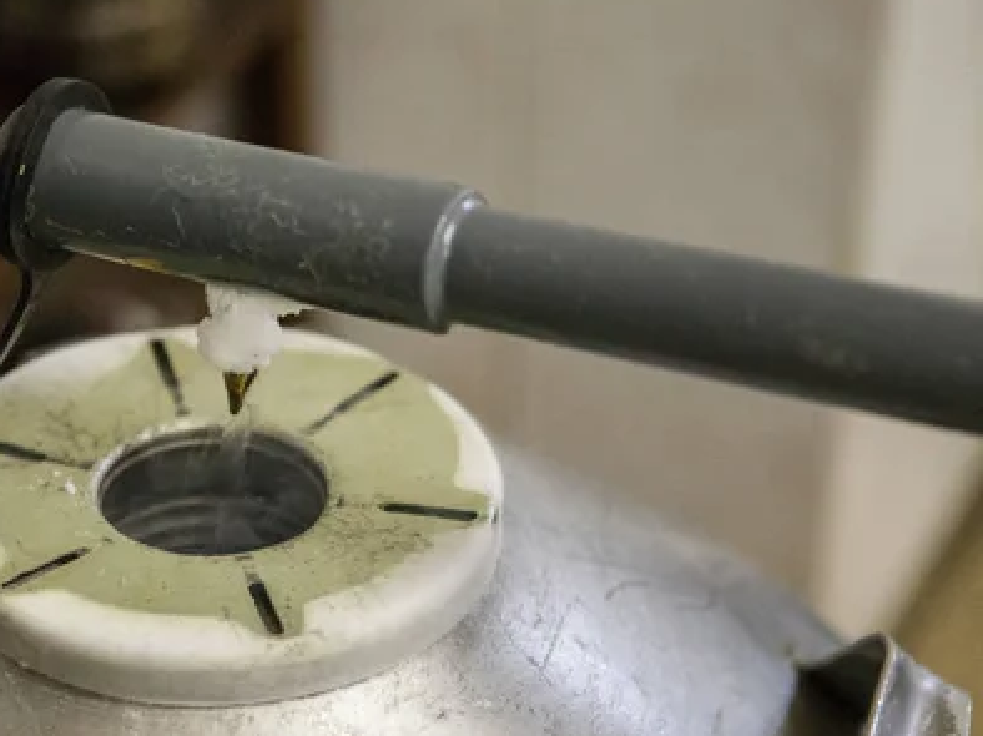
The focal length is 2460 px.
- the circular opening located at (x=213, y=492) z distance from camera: 573 mm
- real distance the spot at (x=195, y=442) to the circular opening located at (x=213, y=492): 14 mm
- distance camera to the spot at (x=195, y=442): 566 mm
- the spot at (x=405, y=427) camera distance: 559 mm
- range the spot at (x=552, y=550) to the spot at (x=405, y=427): 43 mm
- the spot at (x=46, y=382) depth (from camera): 579 mm
